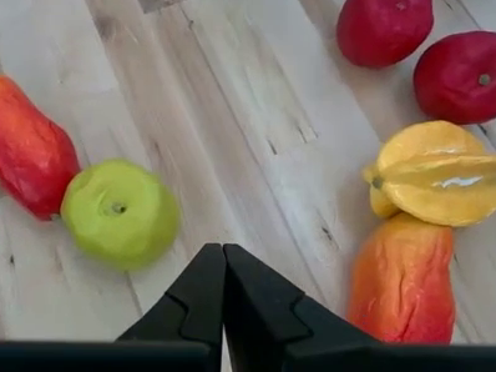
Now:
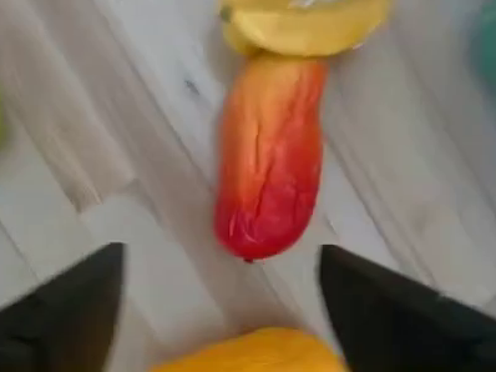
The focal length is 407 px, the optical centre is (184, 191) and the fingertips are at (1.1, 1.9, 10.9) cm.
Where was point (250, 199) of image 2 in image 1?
[392, 334]
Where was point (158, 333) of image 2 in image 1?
out of view
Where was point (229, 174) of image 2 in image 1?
[369, 310]
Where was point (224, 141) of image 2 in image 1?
[361, 282]
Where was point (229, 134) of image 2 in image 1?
[370, 277]
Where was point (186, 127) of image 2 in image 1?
[318, 265]
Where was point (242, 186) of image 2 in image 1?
[383, 323]
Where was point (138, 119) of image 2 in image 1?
[279, 251]
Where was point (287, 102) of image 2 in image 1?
[426, 259]
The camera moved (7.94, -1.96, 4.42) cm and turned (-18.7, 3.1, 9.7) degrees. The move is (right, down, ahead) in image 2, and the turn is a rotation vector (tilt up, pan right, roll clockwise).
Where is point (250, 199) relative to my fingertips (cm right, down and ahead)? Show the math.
Match in image 1: (392, 334)
Lens distortion: small
Corrected for the turn = (392, 334) rotated by (18.7, -3.1, -9.7) degrees = (365, 162)
Parallax in x = 365 − 250 = 115 px
Pixels from centre = 365 − 184 = 181 px
Depth = (focal length × move right − pixels from centre × move ahead) ÷ parallax = (407 × 7.94 − 181 × 4.42) ÷ 115 = (3231.58 − 800.02) ÷ 115 = 2431.56 ÷ 115 = 21.1 cm
Right of the camera = (x − centre x) × depth ÷ focal length = (250 − 184) × 21.1 ÷ 407 = 3.4 cm
Down from the camera = (y − centre y) × depth ÷ focal length = (199 − 191) × 21.1 ÷ 407 = 0.4 cm
Offset = (right, down, depth) − fingertips = (3.4, 0.4, 21.1) − (1.1, 1.9, 10.9) = (2.3, -1.5, 10.2) cm
Between the fingers? no
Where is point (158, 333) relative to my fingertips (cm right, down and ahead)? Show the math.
Match in image 1: out of view, so can't triangulate
Depth by eye ≈ 25.7 cm
Right of the camera = (x − centre x) × depth ÷ focal length = (158 − 184) × 25.7 ÷ 407 = -1.6 cm
Down from the camera = (y − centre y) × depth ÷ focal length = (333 − 191) × 25.7 ÷ 407 = 9.0 cm
Offset = (right, down, depth) − fingertips = (-1.6, 9.0, 25.7) − (1.1, 1.9, 10.9) = (-2.7, 7.1, 14.8) cm
Between the fingers? no
